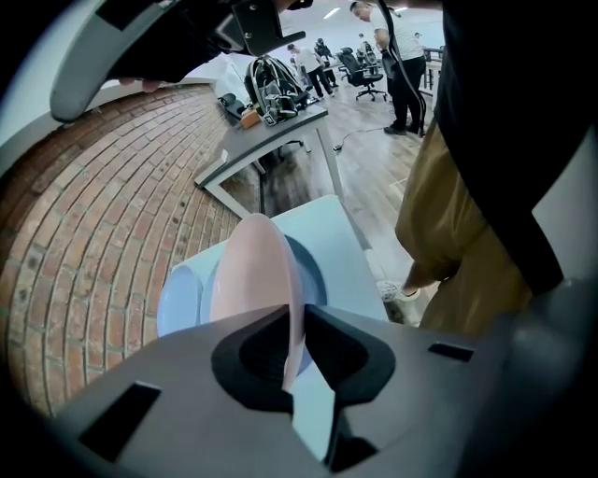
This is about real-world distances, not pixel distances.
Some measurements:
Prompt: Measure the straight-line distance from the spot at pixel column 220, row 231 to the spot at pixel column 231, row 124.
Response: Best guess: 1664 millimeters.

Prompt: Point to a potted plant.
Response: I can't see the potted plant here.

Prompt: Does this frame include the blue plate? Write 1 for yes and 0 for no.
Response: 1

